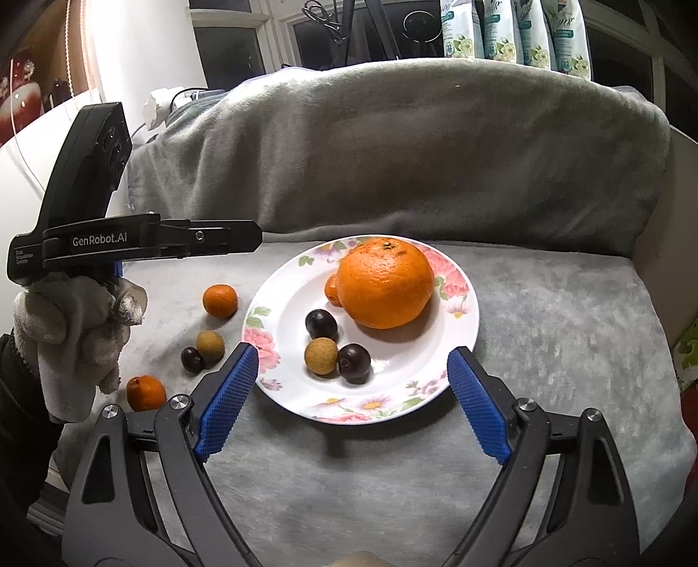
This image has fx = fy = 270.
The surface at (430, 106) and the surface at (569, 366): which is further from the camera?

Farther: the surface at (430, 106)

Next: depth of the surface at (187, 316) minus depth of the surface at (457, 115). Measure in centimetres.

7 centimetres more distance.

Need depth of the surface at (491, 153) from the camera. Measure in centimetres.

That's 21 centimetres.

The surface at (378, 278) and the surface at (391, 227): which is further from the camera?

the surface at (391, 227)

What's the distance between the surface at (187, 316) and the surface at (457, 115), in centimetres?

~35 centimetres

